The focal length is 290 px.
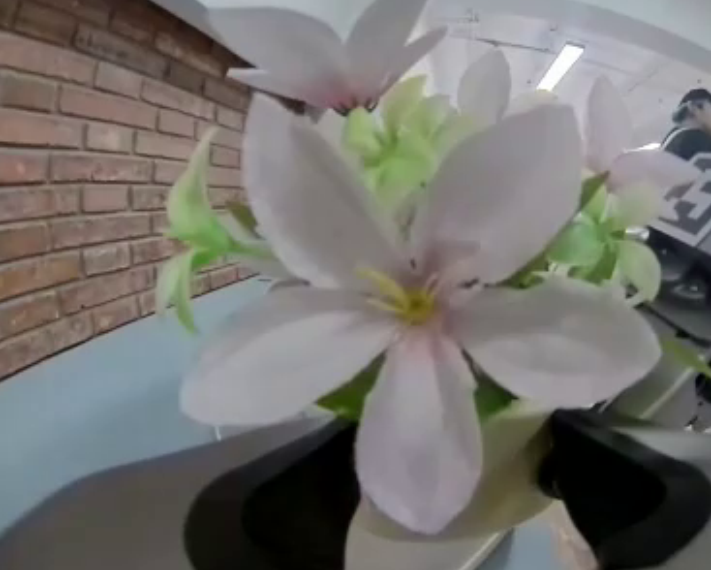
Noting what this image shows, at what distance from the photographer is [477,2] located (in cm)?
94.1

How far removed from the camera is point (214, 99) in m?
0.708

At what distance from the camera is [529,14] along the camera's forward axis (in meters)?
0.887

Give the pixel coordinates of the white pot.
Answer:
(516, 485)

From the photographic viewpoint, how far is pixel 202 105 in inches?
26.78

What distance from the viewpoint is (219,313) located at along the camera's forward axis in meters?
0.723

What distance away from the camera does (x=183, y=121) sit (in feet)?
2.115

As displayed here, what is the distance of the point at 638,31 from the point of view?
0.634 m
